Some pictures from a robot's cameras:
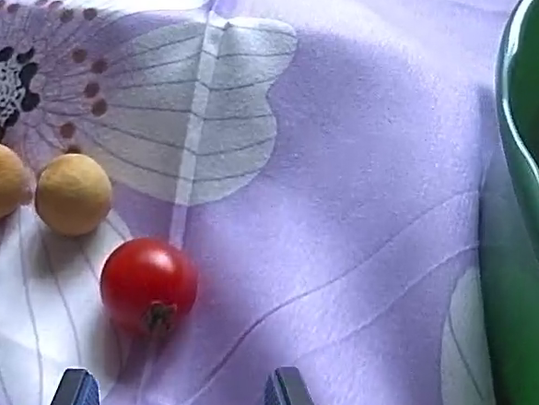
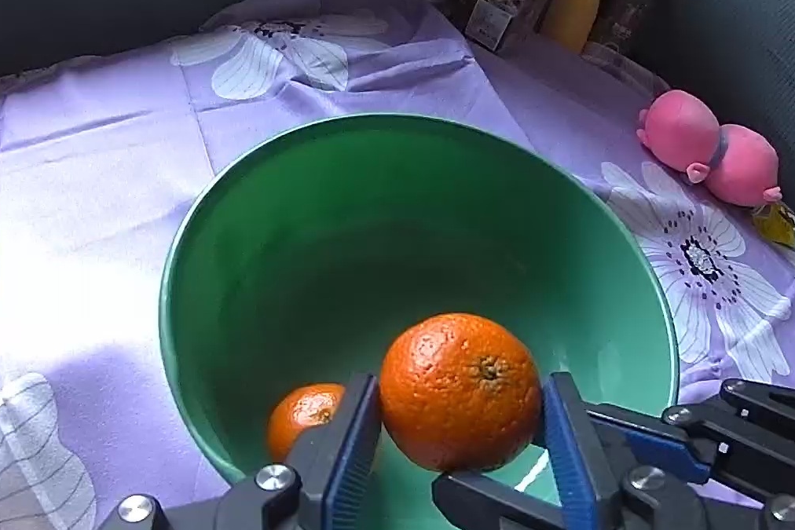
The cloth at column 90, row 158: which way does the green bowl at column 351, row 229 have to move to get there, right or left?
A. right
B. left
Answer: B
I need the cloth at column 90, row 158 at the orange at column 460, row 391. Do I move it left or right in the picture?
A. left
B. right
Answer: B
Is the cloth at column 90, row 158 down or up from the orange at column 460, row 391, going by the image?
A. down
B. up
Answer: B
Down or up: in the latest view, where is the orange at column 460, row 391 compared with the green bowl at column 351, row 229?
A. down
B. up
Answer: A
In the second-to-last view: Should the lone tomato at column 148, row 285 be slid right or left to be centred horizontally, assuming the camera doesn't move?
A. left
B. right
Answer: B
